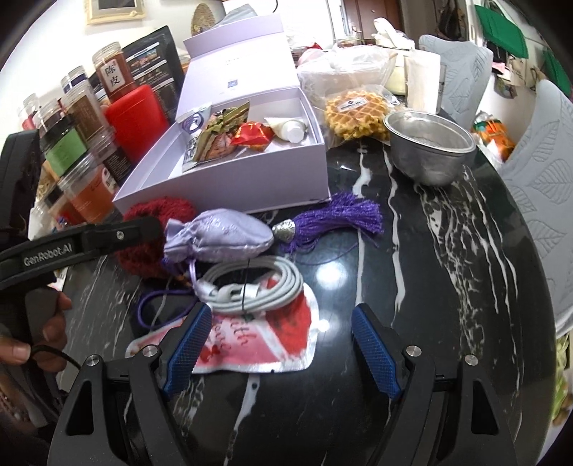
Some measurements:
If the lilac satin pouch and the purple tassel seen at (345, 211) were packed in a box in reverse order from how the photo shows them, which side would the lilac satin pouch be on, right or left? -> Right.
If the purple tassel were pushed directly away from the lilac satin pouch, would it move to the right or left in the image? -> Right.
